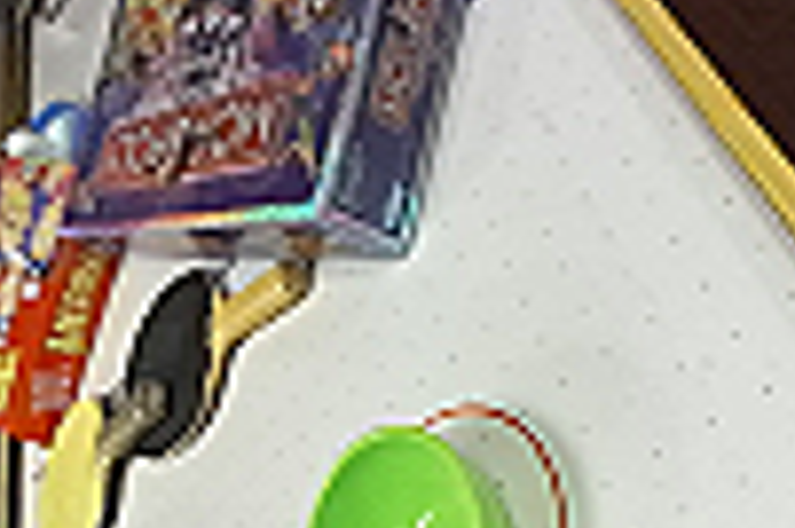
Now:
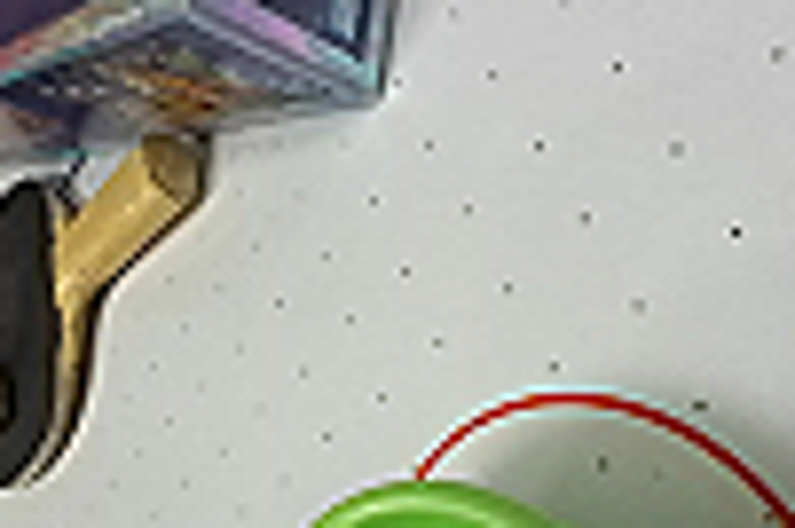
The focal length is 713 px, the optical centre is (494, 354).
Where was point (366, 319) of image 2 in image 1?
[386, 368]
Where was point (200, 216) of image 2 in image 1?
[305, 306]
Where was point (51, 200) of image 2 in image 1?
[212, 287]
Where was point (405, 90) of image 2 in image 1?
[417, 257]
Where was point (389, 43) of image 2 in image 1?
[412, 234]
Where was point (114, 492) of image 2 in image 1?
[231, 462]
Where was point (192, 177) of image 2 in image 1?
[303, 284]
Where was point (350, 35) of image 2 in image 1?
[393, 229]
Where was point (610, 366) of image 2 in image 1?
[492, 395]
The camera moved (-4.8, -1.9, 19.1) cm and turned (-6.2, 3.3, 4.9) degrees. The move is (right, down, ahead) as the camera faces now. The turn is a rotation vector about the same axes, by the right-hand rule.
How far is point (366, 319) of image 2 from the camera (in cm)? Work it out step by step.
Same point in image 1: (386, 368)
Lens distortion: small
Corrected for the turn = (386, 368) rotated by (6.2, -3.3, -4.9) degrees = (341, 302)
Shift in x = 341 - 366 = -25 px
Pixels from centre = 341 - 494 = -153 px
Depth = (focal length · move right - pixels from centre · move ahead) / shift = (713 · (-4.8) - (-153) · 19.1) / (-25) = (-3422.4 - (-2922.3)) / (-25) = -500.1 / (-25) = 20.0 cm
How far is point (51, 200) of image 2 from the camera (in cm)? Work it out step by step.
Same point in image 1: (212, 287)
Lens distortion: small
Corrected for the turn = (212, 287) rotated by (6.2, -3.3, -4.9) degrees = (150, 233)
Shift in x = 150 - 51 = 99 px
Pixels from centre = 150 - 494 = -344 px
Depth = (focal length · move right - pixels from centre · move ahead) / shift = (713 · (-4.8) - (-344) · 19.1) / 99 = (-3422.4 - (-6570.4)) / 99 = 3148 / 99 = 31.8 cm
